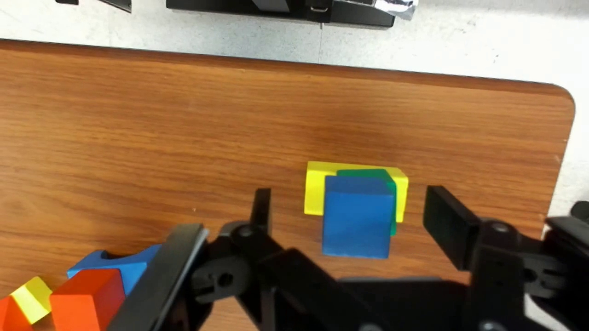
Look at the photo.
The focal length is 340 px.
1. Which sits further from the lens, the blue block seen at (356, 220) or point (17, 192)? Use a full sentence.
Looking at point (17, 192) and the blue block seen at (356, 220), the one further back is point (17, 192).
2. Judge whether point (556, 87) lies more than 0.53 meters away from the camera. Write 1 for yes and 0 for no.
0
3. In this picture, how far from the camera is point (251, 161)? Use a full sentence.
The estimated depth of point (251, 161) from the camera is 23.7 centimeters.
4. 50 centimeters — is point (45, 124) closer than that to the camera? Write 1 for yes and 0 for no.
1
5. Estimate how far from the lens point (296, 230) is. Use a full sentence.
Point (296, 230) has a depth from the camera of 24.5 centimeters.
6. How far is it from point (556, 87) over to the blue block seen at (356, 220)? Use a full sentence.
The real-world distance between point (556, 87) and the blue block seen at (356, 220) is approximately 16.5 centimeters.
